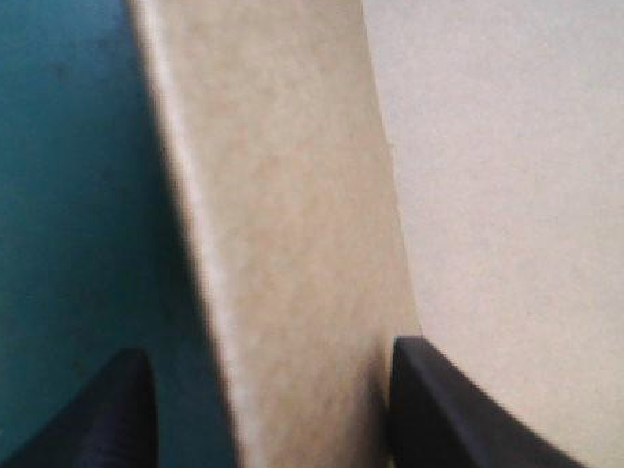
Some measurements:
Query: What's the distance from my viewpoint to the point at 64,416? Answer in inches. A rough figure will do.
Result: 4 inches
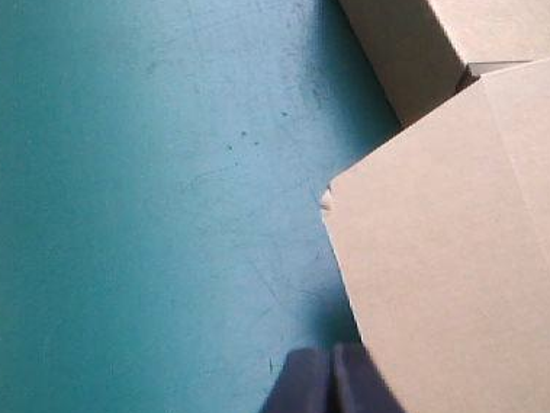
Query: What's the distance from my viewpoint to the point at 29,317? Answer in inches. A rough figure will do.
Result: 15 inches
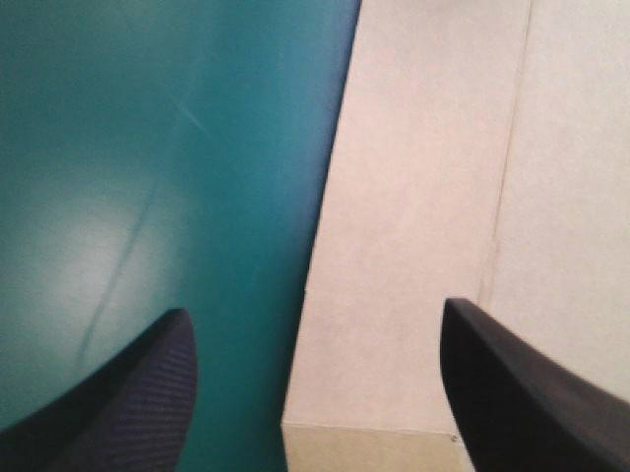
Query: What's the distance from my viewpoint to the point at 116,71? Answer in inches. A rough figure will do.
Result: 11 inches
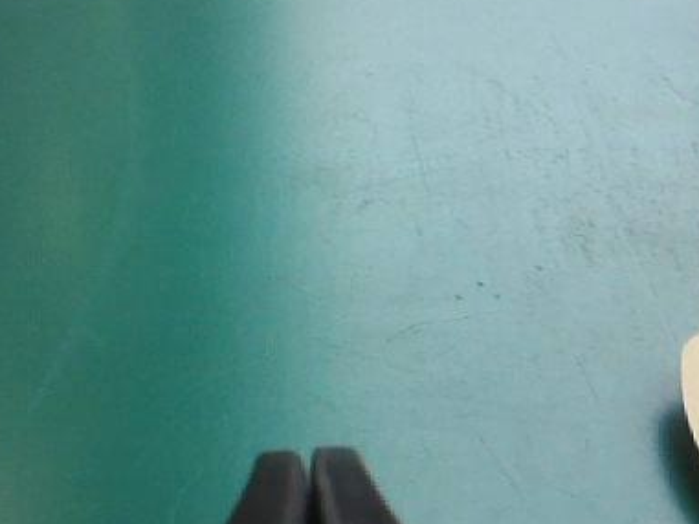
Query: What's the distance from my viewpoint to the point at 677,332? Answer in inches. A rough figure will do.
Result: 15 inches
